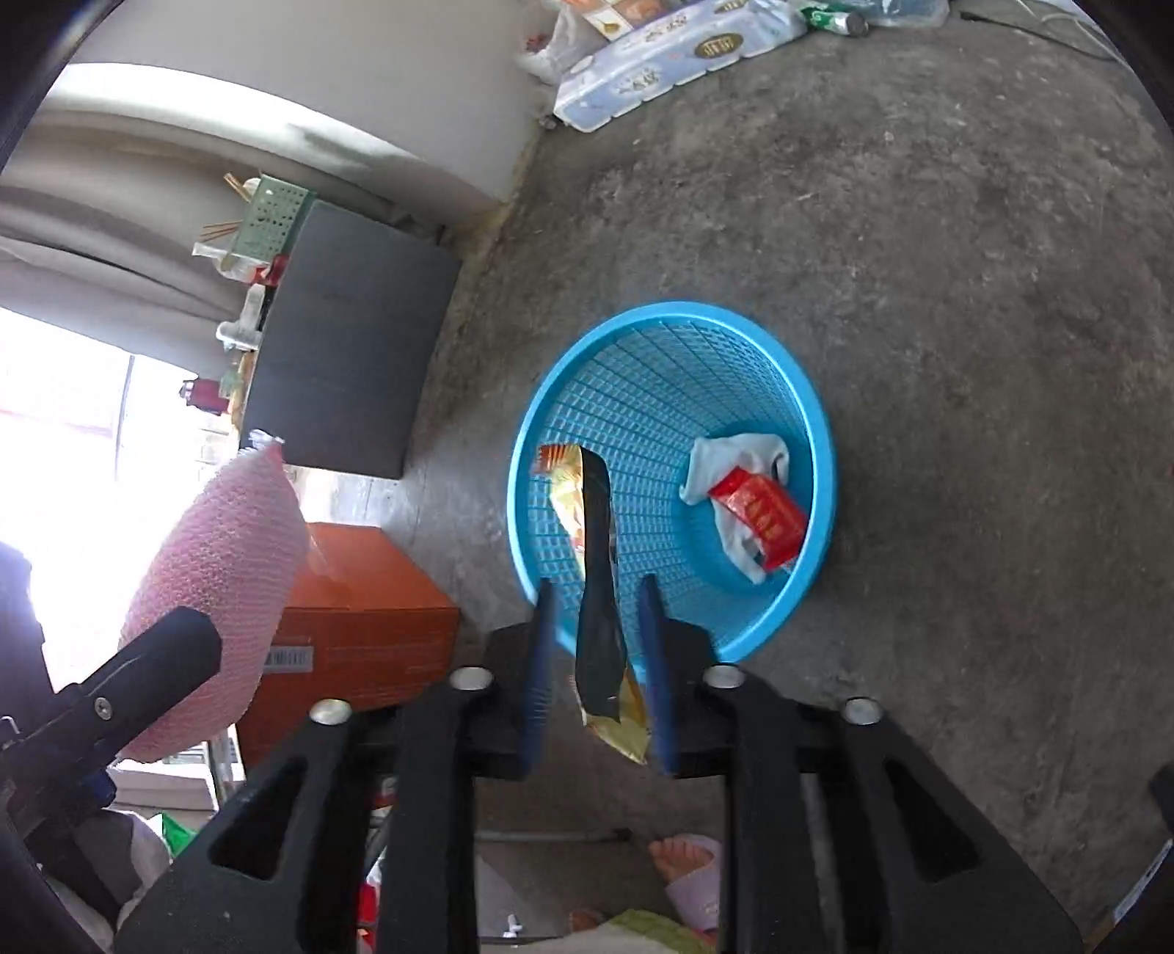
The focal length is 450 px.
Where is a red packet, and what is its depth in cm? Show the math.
Pixel: (760, 514)
Edge pixels: (746, 527), (789, 495)
Span in the image = √((789 − 746)² + (527 − 495)²) = 54 px
True span ≈ 4.9 cm
Distance = focal length × true span ÷ span in the image = 450 × 4.9 ÷ 54 = 40.8 cm
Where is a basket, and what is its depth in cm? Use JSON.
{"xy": [734, 323], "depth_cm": 25.4}
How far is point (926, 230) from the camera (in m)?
0.336
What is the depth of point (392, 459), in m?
0.952
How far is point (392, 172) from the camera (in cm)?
74.5
